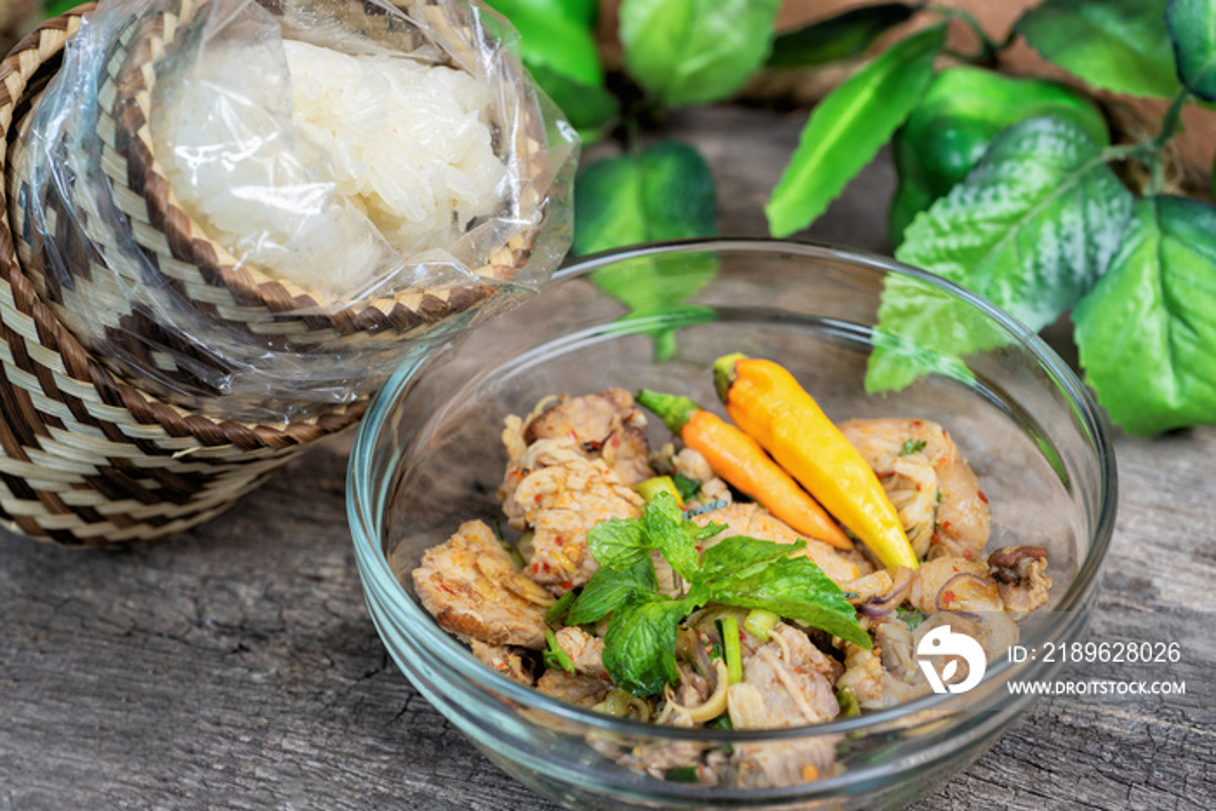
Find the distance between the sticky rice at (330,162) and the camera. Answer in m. 0.385 meters
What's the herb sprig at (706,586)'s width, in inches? 1.5 inches
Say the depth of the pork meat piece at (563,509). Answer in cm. 40.6 centimeters
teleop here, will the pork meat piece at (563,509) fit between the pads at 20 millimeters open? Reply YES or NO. NO
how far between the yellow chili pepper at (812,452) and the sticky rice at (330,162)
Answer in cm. 13.4 centimeters
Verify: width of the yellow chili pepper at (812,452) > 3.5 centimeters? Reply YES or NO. NO
